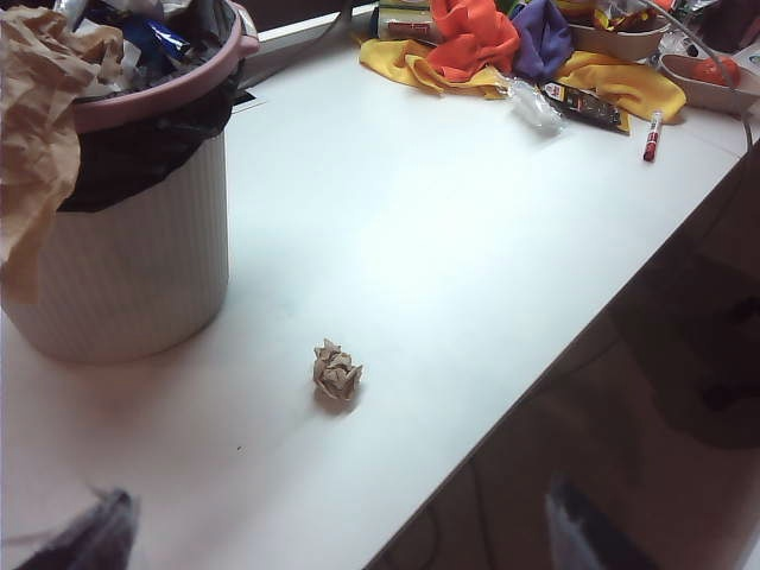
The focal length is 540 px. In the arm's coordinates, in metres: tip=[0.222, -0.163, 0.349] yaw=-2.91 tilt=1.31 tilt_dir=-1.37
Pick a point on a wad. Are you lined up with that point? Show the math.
Wad: at (339, 372)
Where the gripper would land if lowered straight down: below the image
Error right in the image ~ -0.005 m
Error up in the image ~ 0.244 m
Image right, in the arm's axes = (cos(yaw), sin(yaw)) = (cos(-2.91), sin(-2.91)) = (-0.973, -0.230)
Image up, in the arm's axes = (-sin(yaw), cos(yaw)) = (0.230, -0.973)
Move = error right * image right + error up * image up = -0.005 * (-0.973, -0.230) + 0.244 * (0.230, -0.973) = (0.061, -0.236) m
New position = tip + move = (0.222, -0.163) + (0.061, -0.236) = (0.283, -0.399) m
Distance to move = sqrt(0.061**2 + (-0.236)**2) = 0.244 m
Lined up (within 0.02 m)? 0.244 >= 0.02, so no
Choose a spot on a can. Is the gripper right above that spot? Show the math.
Can: at (132, 249)
Where the gripper would land if lowered straight down: below the image
Error right in the image ~ -0.156 m
Error up in the image ~ 0.245 m
Image right, in the arm's axes = (cos(yaw), sin(yaw)) = (cos(-2.91), sin(-2.91)) = (-0.973, -0.230)
Image up, in the arm's axes = (-sin(yaw), cos(yaw)) = (0.230, -0.973)
Move = error right * image right + error up * image up = -0.156 * (-0.973, -0.230) + 0.245 * (0.230, -0.973) = (0.208, -0.203) m
New position = tip + move = (0.222, -0.163) + (0.208, -0.203) = (0.430, -0.366) m
Distance to move = sqrt(0.208**2 + (-0.203)**2) = 0.291 m
Lined up (within 0.02 m)? 0.291 >= 0.02, so no
